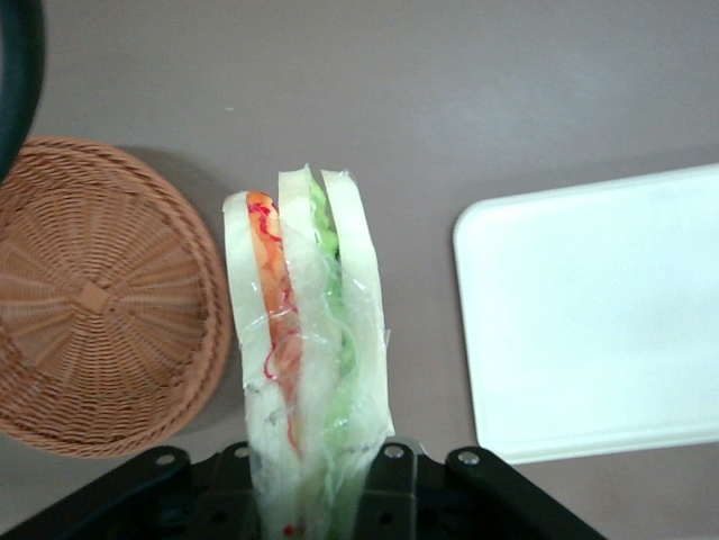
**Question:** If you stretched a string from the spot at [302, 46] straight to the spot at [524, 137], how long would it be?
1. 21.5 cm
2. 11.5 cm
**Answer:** 1

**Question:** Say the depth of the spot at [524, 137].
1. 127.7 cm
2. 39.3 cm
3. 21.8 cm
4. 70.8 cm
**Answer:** 2

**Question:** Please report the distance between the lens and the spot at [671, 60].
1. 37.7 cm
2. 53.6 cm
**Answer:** 1

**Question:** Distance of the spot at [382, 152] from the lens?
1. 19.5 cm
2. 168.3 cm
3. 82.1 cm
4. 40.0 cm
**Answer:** 4

